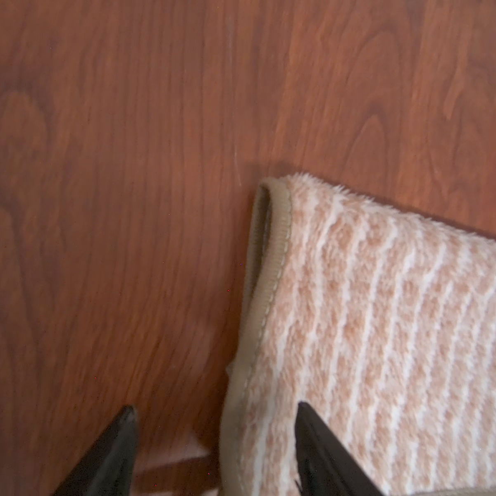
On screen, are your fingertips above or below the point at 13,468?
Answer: above
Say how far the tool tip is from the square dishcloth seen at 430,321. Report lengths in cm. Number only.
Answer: 9.6
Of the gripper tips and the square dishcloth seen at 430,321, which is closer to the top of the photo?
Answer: the square dishcloth seen at 430,321
